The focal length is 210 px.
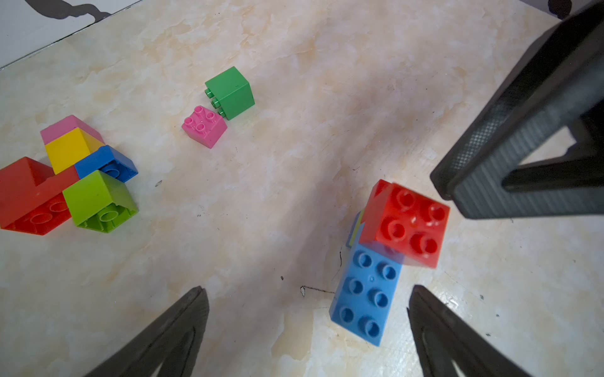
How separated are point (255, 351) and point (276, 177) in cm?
14.4

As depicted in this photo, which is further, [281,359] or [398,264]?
[281,359]

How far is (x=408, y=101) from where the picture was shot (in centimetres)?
26.5

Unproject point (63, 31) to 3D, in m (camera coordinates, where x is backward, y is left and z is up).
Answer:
(-0.327, 0.375, 0.216)

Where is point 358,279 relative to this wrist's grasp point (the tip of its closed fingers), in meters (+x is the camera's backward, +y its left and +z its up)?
(-0.036, -0.034, -0.007)

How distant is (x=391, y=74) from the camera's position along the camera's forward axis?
0.924 ft

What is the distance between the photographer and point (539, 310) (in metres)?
0.180

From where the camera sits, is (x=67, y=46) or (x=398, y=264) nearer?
(x=398, y=264)

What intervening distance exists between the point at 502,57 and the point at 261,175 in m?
0.364

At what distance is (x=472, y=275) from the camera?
190 millimetres

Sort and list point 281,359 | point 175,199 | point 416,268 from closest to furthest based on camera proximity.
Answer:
point 281,359, point 416,268, point 175,199

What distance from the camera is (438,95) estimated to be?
269mm

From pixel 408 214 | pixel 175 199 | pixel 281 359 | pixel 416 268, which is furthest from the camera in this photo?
pixel 175 199

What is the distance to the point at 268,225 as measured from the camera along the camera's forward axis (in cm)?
20.6

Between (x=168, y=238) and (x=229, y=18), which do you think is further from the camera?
(x=229, y=18)

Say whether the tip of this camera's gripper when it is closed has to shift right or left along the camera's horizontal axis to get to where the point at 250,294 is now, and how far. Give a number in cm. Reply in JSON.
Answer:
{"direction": "left", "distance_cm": 4.7}

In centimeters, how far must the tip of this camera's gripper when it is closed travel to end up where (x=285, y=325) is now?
10.3

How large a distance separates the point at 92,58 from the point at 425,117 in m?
0.446

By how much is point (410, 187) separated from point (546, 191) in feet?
0.506

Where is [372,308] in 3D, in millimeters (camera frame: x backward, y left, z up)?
(-128, -41, -72)

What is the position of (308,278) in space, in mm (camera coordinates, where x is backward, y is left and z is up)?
(-189, -4, -82)

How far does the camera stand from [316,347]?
17.0 centimetres

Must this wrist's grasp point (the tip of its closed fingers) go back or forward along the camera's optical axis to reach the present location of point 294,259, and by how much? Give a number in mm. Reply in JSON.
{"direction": "forward", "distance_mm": 100}

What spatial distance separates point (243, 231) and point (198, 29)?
0.295 m

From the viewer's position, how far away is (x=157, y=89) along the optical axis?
269 mm

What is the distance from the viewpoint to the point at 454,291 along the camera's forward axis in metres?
0.186

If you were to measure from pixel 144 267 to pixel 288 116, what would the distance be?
20.3cm
